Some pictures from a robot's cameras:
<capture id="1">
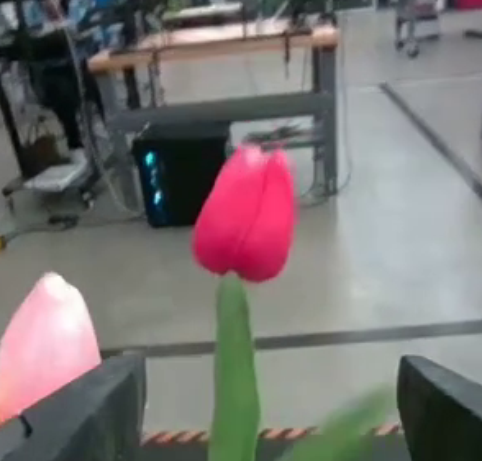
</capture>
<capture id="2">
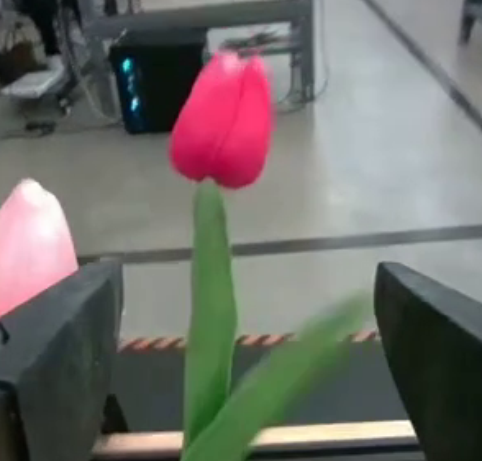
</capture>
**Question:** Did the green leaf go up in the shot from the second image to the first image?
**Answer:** No

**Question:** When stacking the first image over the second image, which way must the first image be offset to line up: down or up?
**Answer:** Up

